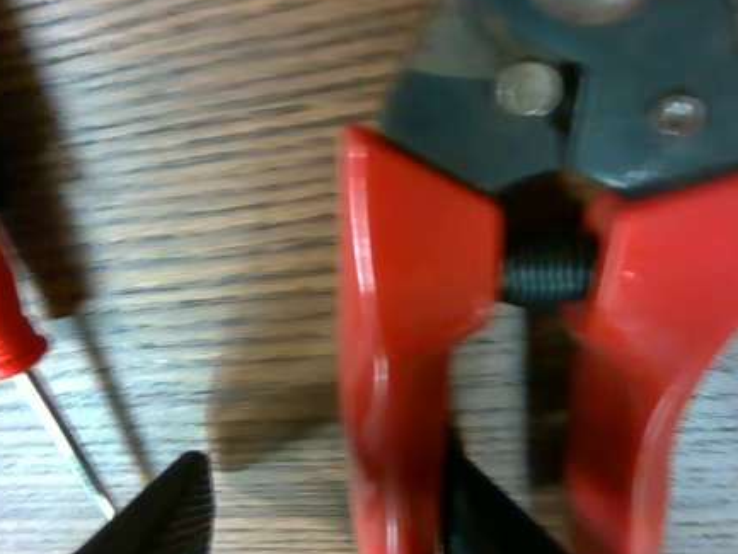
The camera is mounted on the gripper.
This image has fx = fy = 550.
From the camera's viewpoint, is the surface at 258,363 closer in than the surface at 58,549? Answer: yes
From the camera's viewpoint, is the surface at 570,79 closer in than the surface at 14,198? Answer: yes
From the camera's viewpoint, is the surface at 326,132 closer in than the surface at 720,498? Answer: yes
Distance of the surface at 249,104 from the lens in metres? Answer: around 0.072 m
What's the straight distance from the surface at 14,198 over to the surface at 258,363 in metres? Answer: around 0.045 m
